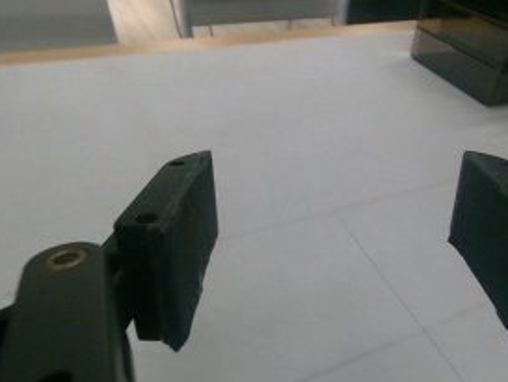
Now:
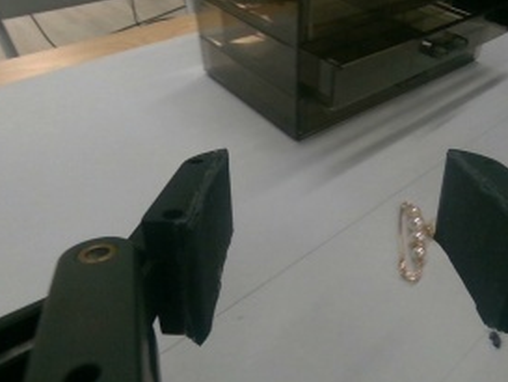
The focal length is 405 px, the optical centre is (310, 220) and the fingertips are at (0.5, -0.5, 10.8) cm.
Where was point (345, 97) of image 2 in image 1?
out of view
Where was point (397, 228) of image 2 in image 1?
out of view
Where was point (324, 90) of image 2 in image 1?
out of view
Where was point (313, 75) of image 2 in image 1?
out of view
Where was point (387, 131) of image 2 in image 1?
out of view
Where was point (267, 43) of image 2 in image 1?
[485, 29]
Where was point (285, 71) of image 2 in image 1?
[496, 49]
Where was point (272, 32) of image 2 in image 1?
[495, 20]
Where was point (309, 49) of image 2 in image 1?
out of view
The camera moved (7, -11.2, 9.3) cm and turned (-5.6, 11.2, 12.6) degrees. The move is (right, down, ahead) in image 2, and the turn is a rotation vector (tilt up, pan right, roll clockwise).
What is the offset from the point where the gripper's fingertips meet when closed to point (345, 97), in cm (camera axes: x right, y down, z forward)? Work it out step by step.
In image 1: out of view, so can't triangulate
Depth by eye ≈ 26.1 cm
Right of the camera = (x - centre x) · depth / focal length = (345 - 310) · 26.1 / 405 = 2.3 cm
Down from the camera = (y - centre y) · depth / focal length = (97 - 220) · 26.1 / 405 = -7.9 cm
From the fingertips = (right, down, depth) - fingertips = (2.3, -7.9, 26.1) - (0.5, -0.5, 10.8) = (1.8, -7.4, 15.3) cm
Between the fingers? no
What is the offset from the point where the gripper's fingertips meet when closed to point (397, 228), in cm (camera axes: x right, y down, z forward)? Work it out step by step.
In image 1: out of view, so can't triangulate
Depth by eye ≈ 24.1 cm
Right of the camera = (x - centre x) · depth / focal length = (397 - 310) · 24.1 / 405 = 5.2 cm
Down from the camera = (y - centre y) · depth / focal length = (228 - 220) · 24.1 / 405 = 0.5 cm
From the fingertips = (right, down, depth) - fingertips = (5.2, 0.5, 24.1) - (0.5, -0.5, 10.8) = (4.7, 1.0, 13.3) cm
Between the fingers? no
